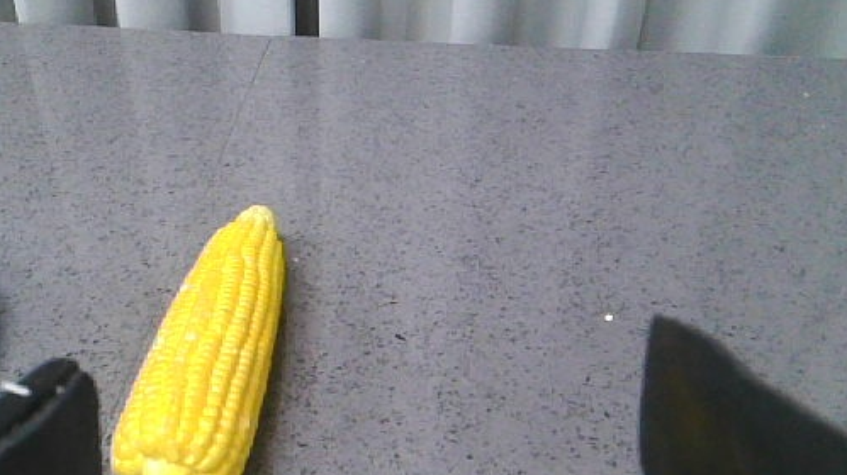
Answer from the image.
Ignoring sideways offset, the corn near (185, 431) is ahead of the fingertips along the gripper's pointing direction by 156 mm.
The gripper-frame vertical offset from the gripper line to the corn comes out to 121 mm down.
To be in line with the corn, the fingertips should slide 67 mm left.
